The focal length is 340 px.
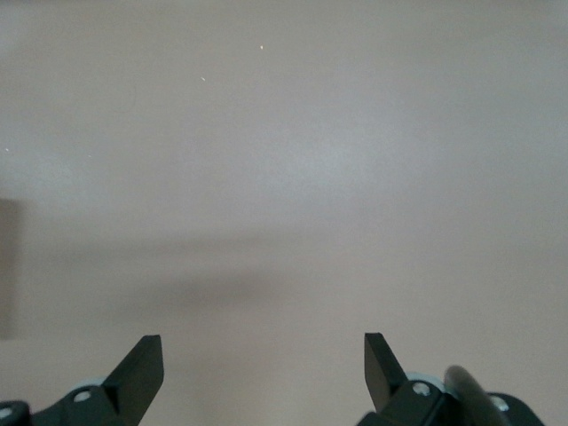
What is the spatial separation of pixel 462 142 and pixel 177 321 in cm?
60.6

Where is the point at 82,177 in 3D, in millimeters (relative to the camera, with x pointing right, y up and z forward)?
(-360, 64, 601)

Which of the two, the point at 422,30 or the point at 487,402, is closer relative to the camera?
the point at 487,402

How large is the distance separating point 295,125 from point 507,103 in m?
0.378

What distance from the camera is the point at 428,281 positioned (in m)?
0.624

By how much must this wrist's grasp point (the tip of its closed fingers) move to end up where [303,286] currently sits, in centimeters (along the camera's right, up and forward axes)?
(4.3, -7.0, 45.6)

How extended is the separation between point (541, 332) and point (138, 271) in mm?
752

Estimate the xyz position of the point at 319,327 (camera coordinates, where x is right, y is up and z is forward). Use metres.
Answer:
(0.060, -0.207, 0.626)

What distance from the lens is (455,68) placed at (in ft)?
1.967

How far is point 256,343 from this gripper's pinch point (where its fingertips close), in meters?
0.496

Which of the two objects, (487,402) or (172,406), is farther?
(172,406)

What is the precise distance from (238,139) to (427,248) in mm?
390

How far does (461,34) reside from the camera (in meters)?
0.596

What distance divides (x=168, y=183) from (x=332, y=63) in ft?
1.166

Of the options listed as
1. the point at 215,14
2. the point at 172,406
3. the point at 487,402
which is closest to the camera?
the point at 487,402

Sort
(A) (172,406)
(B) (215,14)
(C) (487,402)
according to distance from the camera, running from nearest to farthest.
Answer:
(C) (487,402)
(B) (215,14)
(A) (172,406)

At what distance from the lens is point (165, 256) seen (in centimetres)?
61.2

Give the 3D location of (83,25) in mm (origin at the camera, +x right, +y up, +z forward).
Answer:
(-347, 325, 584)

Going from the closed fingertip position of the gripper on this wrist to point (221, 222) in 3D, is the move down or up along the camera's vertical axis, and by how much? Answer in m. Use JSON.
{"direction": "up", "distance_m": 0.046}

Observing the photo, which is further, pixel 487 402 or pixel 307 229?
pixel 307 229

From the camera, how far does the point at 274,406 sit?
632 millimetres

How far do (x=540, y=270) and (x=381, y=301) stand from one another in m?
0.300

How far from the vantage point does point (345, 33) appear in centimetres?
59.2

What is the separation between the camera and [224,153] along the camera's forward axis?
60.3 centimetres

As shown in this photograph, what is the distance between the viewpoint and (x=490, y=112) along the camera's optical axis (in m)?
0.606

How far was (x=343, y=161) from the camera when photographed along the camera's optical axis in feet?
1.992

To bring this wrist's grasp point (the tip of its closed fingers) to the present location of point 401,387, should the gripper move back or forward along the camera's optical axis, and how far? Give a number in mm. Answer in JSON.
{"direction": "back", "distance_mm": 51}
